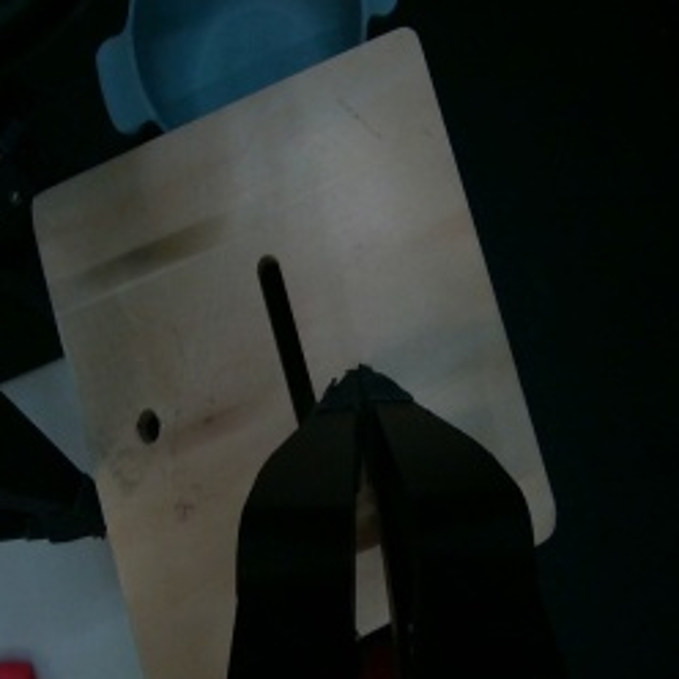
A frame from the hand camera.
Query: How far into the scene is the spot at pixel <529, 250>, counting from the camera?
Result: I'd say 292 millimetres.
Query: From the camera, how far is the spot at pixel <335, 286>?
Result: The camera is 170 millimetres from the spot at pixel <335, 286>.
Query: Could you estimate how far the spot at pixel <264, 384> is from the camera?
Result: Looks like 165 millimetres.
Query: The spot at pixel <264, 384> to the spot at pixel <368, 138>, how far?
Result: Roughly 86 millimetres.
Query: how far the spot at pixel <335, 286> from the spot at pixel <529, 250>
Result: 181 millimetres or so.
